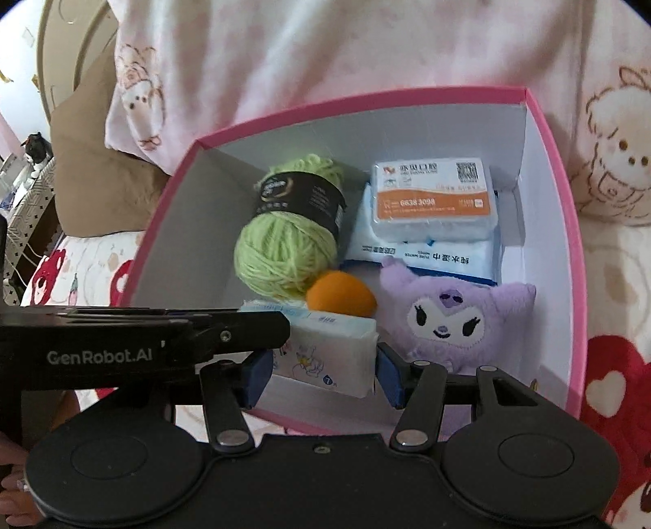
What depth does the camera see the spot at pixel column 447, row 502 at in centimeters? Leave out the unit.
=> 3.8
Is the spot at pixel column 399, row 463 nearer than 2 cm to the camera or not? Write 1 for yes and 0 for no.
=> 0
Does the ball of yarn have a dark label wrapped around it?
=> Yes, it does.
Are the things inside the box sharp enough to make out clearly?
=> Yes, the things in the box are in fairly clear focus and evenly lit.
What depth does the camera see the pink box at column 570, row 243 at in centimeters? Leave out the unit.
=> 9.3
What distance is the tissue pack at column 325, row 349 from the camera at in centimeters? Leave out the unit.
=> 12.4
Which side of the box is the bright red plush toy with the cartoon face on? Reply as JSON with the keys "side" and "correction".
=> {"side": "right", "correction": "The plush toy is purple, not bright red."}
